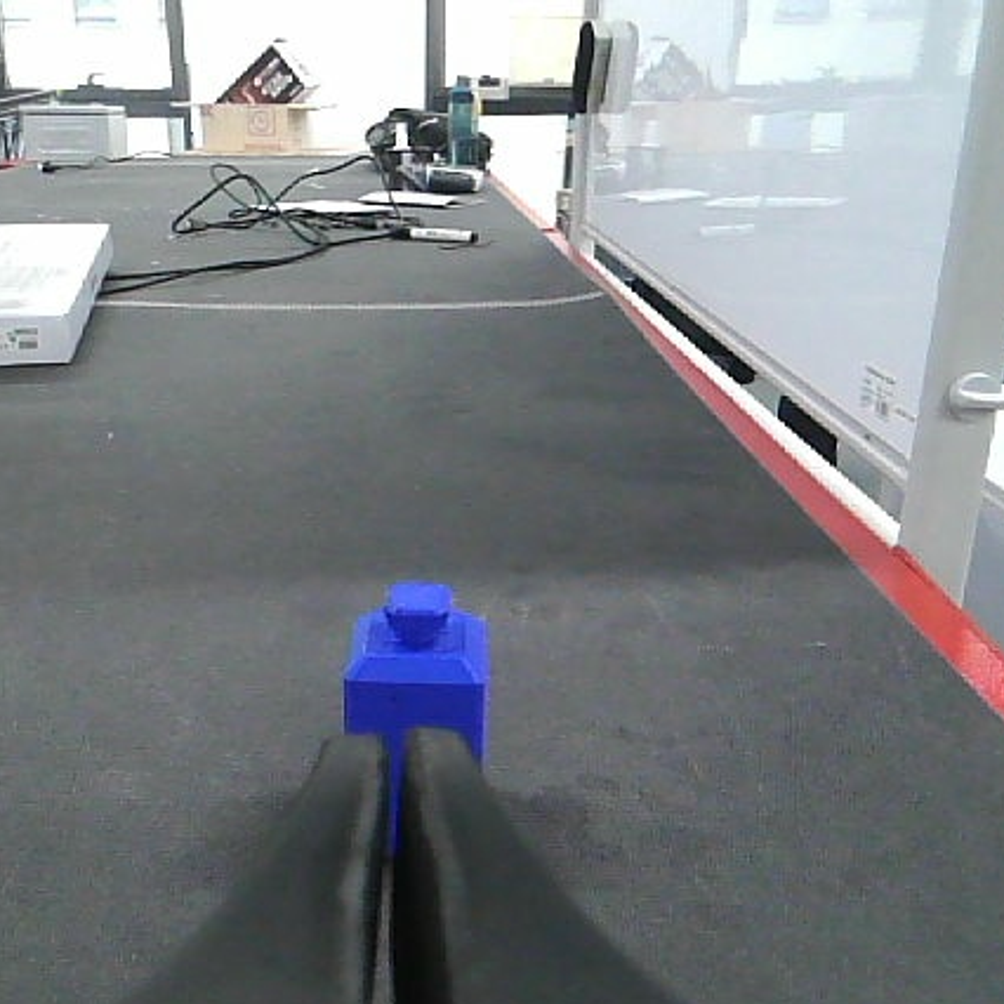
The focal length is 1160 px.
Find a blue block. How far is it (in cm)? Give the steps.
Position in the image: (420, 658)
Edge pixels: (345, 707), (486, 707)
Apparent span = 486 - 345 = 141 px
Real span: about 4.6 cm
Depth = focal length * real span / apparent span = 1160 * 4.6 / 141 = 37.8 cm
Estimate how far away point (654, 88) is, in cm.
129.3
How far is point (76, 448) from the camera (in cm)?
84.0
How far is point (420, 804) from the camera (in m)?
0.10
